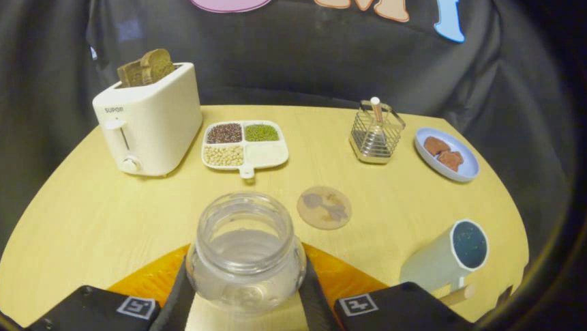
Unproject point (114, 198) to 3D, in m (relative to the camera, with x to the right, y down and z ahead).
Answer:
(-0.271, 0.061, 0.261)

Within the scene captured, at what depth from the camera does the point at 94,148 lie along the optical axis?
0.335 metres

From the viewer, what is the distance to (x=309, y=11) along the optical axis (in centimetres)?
47.7

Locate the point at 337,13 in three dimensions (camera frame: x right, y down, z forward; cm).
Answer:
(15.2, -48.9, 48.9)

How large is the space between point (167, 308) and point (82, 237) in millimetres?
274

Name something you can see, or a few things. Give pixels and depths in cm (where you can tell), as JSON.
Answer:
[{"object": "round brown coaster", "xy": [324, 207], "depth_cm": 32.3}, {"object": "wooden table", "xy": [95, 228], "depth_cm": 21.2}, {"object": "blue plate", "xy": [446, 154]}, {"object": "white toaster", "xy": [148, 122], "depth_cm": 24.2}, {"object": "pale cup", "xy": [450, 258]}, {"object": "wire holder", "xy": [375, 136]}]

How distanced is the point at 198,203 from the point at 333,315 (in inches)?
10.71

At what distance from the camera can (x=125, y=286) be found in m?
0.070

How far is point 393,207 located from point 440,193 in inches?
6.00

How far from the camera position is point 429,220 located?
334 millimetres

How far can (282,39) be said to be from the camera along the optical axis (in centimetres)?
53.0

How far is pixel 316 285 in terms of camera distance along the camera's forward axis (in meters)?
0.096

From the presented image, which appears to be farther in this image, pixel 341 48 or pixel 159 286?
pixel 341 48

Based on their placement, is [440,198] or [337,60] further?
[337,60]

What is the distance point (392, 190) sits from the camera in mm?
381

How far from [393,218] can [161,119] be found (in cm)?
38.7

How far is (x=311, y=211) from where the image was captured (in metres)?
0.314
